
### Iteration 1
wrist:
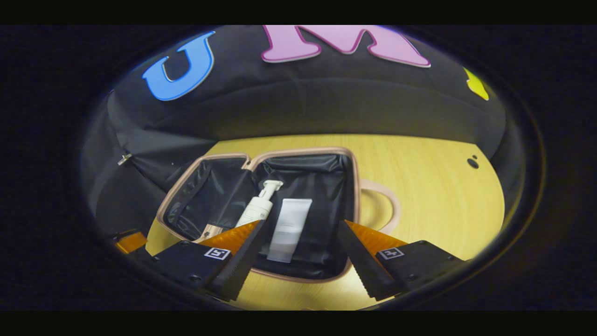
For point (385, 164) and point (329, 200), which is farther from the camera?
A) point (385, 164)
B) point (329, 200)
A)
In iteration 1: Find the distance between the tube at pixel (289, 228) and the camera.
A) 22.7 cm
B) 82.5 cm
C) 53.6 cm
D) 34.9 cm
A)

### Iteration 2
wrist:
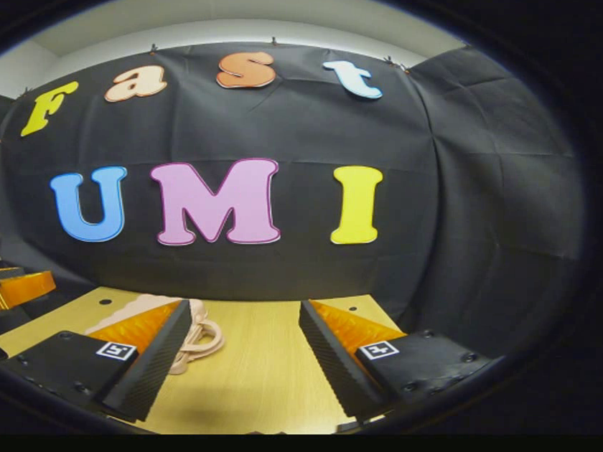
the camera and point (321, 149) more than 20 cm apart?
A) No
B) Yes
B)
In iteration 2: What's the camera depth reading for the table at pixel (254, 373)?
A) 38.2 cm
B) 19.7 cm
A)
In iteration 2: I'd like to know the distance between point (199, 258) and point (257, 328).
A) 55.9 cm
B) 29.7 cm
B)
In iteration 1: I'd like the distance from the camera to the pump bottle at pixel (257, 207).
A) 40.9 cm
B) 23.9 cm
B)
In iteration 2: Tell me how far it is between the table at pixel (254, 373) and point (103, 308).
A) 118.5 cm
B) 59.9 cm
B)
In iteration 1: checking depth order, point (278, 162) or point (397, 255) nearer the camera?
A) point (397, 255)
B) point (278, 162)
A)
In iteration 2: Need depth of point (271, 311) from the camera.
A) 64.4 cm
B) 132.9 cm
A)
